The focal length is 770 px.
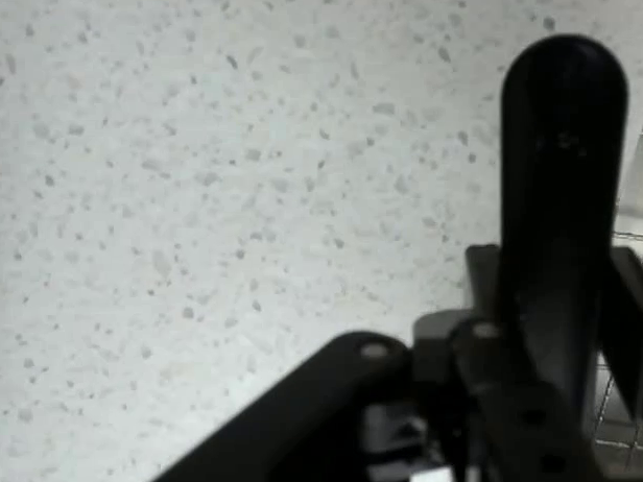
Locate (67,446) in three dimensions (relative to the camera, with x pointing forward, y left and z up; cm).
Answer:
(24.0, 7.5, -6.1)

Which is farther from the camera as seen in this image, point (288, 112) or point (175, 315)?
point (175, 315)

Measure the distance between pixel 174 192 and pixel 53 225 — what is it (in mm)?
35

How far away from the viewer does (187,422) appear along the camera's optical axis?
233mm

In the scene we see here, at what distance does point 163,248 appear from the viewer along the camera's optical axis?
21.5 cm

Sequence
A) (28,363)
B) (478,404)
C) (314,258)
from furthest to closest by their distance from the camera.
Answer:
(28,363)
(314,258)
(478,404)

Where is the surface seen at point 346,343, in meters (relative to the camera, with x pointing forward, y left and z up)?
(0.121, -0.004, -0.016)

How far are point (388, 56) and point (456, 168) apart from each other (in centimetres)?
3.4

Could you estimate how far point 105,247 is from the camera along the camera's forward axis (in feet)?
0.710

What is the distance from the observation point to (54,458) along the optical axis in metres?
0.243

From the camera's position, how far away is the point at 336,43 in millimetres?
190

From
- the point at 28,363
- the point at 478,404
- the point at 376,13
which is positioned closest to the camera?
the point at 478,404

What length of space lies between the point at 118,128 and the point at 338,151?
57 millimetres

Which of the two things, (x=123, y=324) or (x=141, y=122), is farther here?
(x=123, y=324)

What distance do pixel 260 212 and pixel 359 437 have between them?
10.1 cm

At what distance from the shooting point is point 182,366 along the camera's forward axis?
0.227 meters

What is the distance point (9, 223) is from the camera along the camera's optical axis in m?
0.217

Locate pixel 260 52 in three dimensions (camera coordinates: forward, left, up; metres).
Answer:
(0.193, 0.015, 0.047)

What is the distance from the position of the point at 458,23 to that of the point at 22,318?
0.145 m

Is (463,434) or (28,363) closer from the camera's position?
(463,434)

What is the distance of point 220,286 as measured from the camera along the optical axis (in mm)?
217

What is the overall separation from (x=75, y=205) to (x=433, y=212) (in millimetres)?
95

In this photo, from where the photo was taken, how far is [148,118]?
202mm
